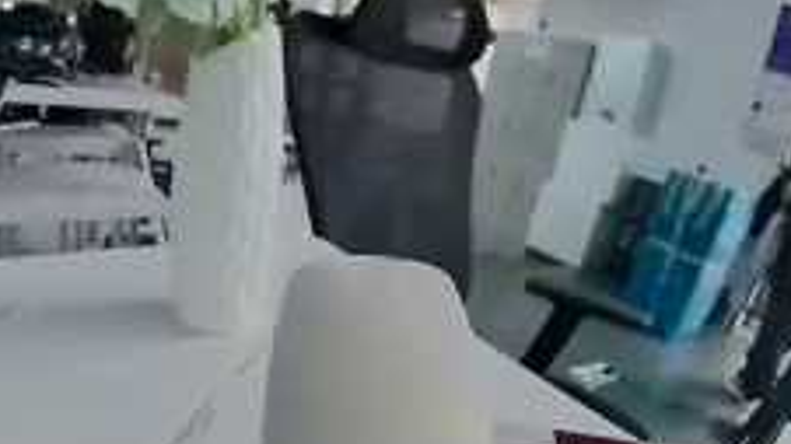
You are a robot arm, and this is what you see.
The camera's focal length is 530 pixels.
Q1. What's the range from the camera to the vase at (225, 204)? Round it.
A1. Somewhere near 12 in.

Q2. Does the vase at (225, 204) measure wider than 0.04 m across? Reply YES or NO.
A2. YES

